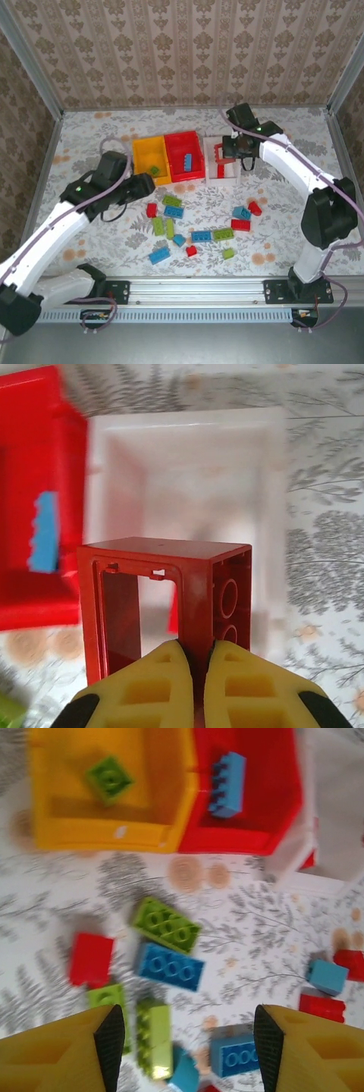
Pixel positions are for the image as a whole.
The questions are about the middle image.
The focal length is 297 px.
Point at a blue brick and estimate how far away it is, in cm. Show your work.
Location: (44, 535)
Edges: (42, 572), (47, 492)
Size in the image = sqrt((47 - 42)^2 + (572 - 492)^2) = 80 px
Actual size ≈ 6.5 cm
Distance = focal length * actual size / size in the image = 297 * 6.5 / 80 = 24.1 cm
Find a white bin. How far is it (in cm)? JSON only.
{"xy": [274, 516], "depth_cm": 16.7}
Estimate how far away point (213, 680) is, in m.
0.067
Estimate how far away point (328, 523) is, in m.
0.236
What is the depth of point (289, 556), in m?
0.239
